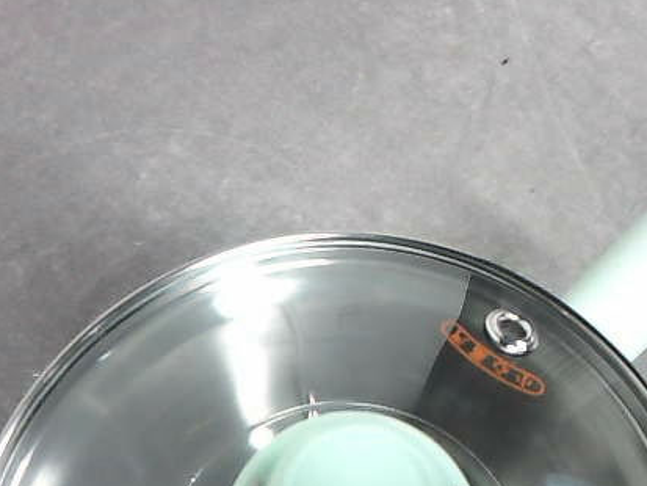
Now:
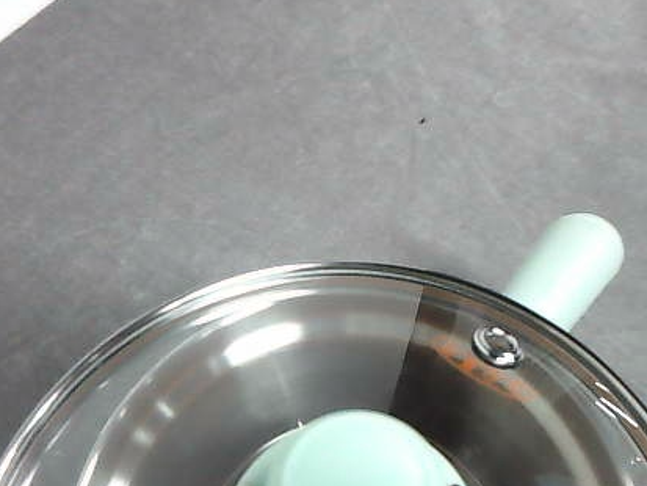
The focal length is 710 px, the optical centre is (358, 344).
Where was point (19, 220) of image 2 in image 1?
[37, 112]
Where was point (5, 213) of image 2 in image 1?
[23, 102]
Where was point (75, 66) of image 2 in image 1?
out of view
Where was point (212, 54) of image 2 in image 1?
out of view
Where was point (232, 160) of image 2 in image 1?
[282, 77]
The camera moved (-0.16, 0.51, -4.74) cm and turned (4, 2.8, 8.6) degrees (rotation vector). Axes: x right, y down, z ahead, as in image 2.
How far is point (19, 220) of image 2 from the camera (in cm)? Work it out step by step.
Same point in image 1: (37, 112)
Lens distortion: small
Without the rotation = (37, 112) rotated by (-4, -2.8, -8.6) degrees = (-27, 214)
Disparity in x = -27 - 19 = -46 px
Pixels from centre = -27 - 358 = -385 px
Depth = (focal length · move right - pixels from centre · move ahead) / disparity = (710 · (-0.16) - (-385) · (-4.74)) / (-46) = (-113.6 - 1824.9) / (-46) = -1938.5 / (-46) = 42.1 cm
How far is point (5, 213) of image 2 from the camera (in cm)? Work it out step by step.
Same point in image 1: (23, 102)
Lens distortion: small
Without the rotation = (23, 102) rotated by (-4, -2.8, -8.6) degrees = (-43, 206)
Disparity in x = -43 - 5 = -48 px
Pixels from centre = -43 - 358 = -401 px
Depth = (focal length · move right - pixels from centre · move ahead) / disparity = (710 · (-0.16) - (-401) · (-4.74)) / (-48) = (-113.6 - 1900.74) / (-48) = -2014.34 / (-48) = 42.0 cm
